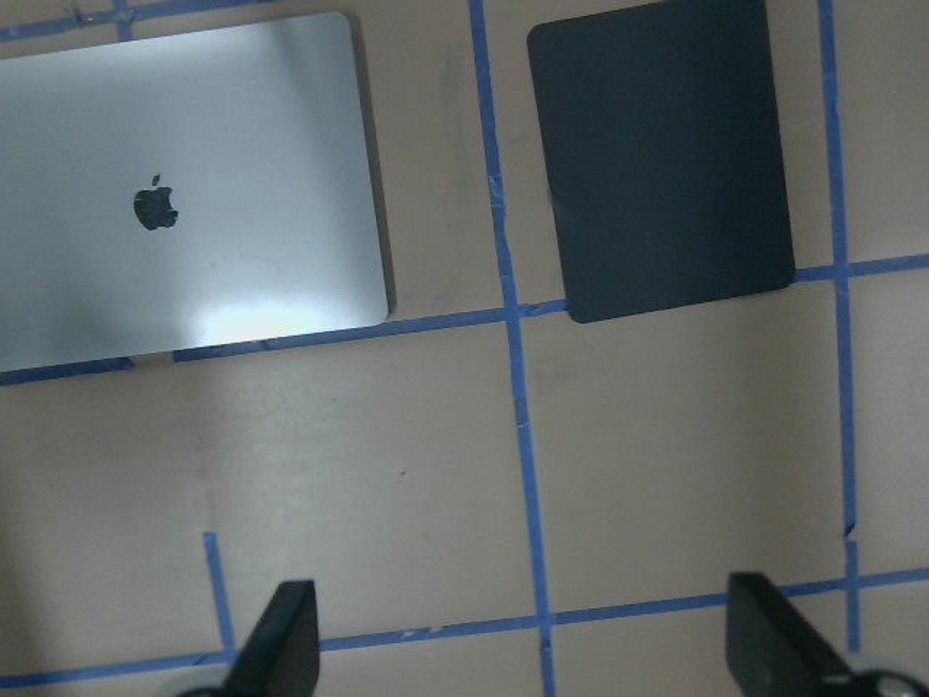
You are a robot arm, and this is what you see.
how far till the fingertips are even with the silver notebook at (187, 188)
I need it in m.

0.316 meters

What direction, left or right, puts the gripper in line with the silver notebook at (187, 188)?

Left

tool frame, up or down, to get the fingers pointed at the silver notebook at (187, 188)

Up

